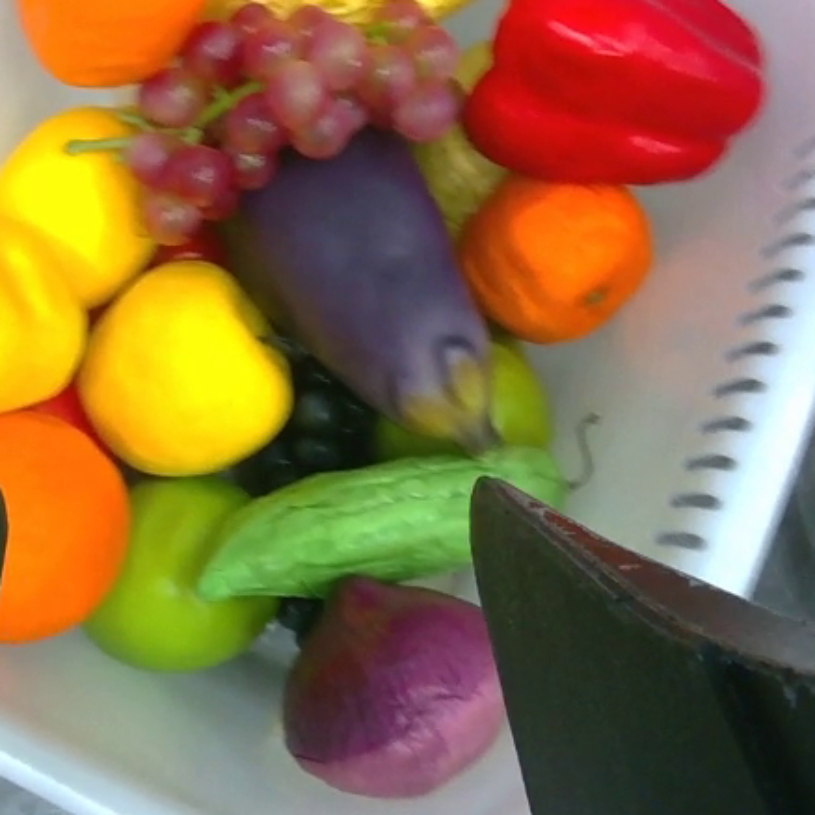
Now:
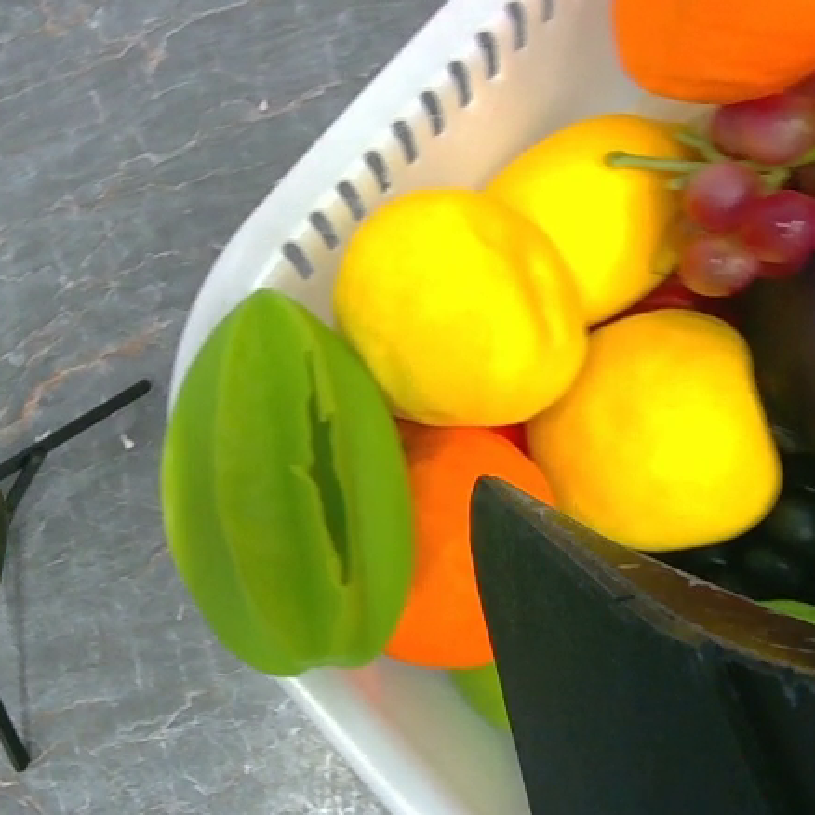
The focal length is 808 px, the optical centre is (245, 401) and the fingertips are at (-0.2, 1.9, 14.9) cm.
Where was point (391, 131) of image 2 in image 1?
out of view
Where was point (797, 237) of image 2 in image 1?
[214, 181]
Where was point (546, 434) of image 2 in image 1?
[93, 398]
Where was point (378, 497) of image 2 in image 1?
out of view
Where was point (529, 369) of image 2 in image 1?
[23, 347]
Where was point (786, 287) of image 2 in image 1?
[237, 223]
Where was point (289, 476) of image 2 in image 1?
out of view
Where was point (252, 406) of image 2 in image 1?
out of view
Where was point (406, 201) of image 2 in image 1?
out of view
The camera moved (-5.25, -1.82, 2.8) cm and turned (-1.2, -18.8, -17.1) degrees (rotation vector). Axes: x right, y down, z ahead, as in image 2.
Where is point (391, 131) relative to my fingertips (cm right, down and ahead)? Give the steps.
In image 1: out of view, so can't triangulate
Depth by eye ≈ 23.0 cm
Right of the camera = (x - centre x) * depth / focal length = (391 - 245) * 23.0 / 808 = 4.2 cm
Down from the camera = (y - centre y) * depth / focal length = (131 - 401) * 23.0 / 808 = -7.7 cm
Offset = (right, down, depth) - fingertips = (4.2, -7.7, 23.0) - (-0.2, 1.9, 14.9) = (4.4, -9.6, 8.1) cm
Between the fingers? no
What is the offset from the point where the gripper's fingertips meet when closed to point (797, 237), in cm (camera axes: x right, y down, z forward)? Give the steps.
In image 1: (214, 181)
Lens distortion: small
Without the rotation = (214, 181) rotated by (1.2, 18.8, 17.1) degrees = (557, 192)
Parallax in x = 557 - 797 = -240 px
Pixels from centre = 557 - 245 = 312 px
Depth = (focal length * move right - pixels from centre * move ahead) / parallax = (808 * (-5.25) - 312 * 2.8) / (-240) = (-4242 - 873.6) / (-240) = -5115.6 / (-240) = 21.3 cm
Right of the camera ≈ 14.7 cm
Down from the camera ≈ -4.4 cm
Offset = (right, down, depth) - fingertips = (14.7, -4.4, 21.3) - (-0.2, 1.9, 14.9) = (14.9, -6.3, 6.4) cm
Between the fingers? no
